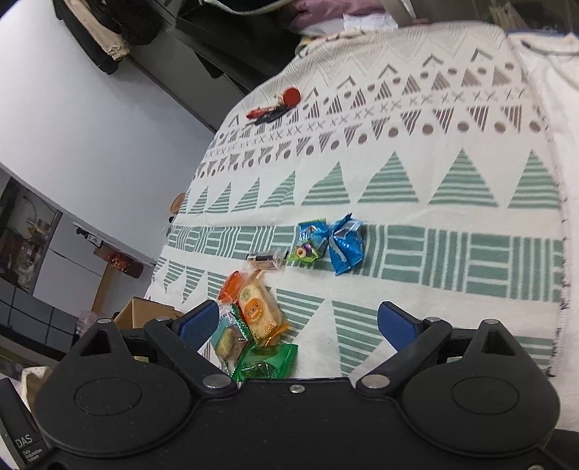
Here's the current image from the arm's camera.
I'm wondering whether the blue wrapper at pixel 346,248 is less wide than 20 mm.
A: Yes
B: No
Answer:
B: No
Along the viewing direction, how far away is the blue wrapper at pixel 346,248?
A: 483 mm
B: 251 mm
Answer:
B: 251 mm
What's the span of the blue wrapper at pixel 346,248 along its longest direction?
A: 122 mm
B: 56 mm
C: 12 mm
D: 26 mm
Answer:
B: 56 mm
